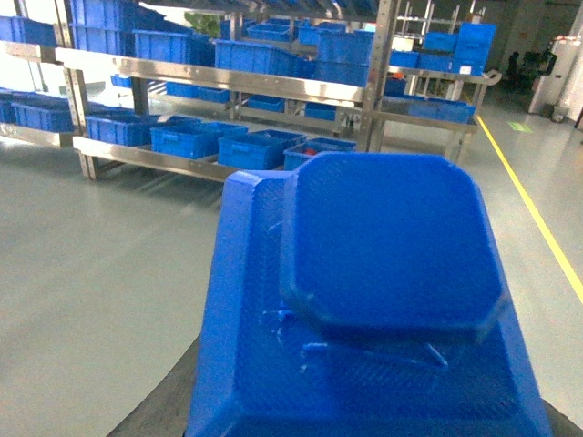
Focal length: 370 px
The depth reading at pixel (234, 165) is 2.2 m.
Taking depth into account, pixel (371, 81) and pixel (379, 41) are 0.2 m apart.
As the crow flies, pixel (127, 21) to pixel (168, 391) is 2.5 m.
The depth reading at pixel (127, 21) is 2.1 m.
